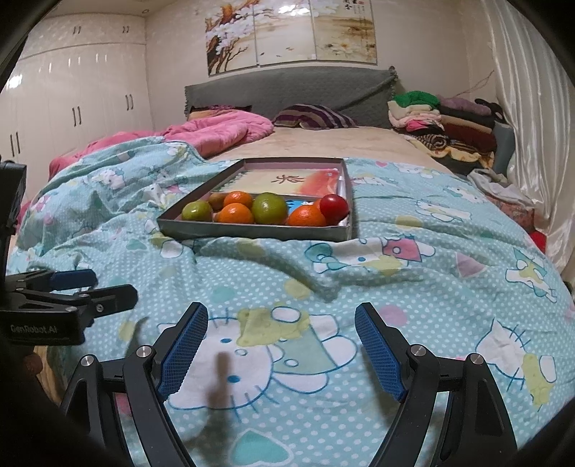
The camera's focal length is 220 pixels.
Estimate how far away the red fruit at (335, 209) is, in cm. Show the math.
Physical size ≈ 2.9 cm
Opposite edges: (326, 195), (342, 219)
Size in pixels = √((342 - 326)² + (219 - 195)²) = 29 px
Depth = focal length · physical size / size in pixels = 220 · 2.9 / 29 = 22.0 cm
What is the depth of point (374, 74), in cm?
145.0
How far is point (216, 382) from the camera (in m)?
0.114
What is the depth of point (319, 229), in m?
0.195
